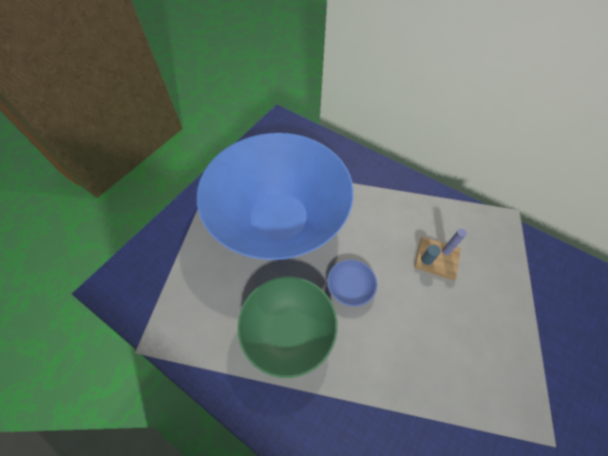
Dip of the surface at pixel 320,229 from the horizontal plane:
48 deg
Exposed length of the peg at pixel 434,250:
1.4in
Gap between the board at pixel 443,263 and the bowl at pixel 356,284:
2.9in
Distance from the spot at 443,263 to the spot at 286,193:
12.0in
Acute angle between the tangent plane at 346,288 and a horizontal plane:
0 deg
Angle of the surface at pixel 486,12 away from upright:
0 deg
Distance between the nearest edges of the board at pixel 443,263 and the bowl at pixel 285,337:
6.6in
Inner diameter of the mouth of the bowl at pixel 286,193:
9.8in
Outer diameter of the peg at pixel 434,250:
0.8in
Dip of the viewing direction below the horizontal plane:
60 deg
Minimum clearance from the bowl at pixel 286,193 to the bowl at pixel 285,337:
1.3in
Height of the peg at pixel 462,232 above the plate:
2.6in
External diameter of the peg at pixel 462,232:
0.6in
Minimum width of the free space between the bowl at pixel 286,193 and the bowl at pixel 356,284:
2.2in
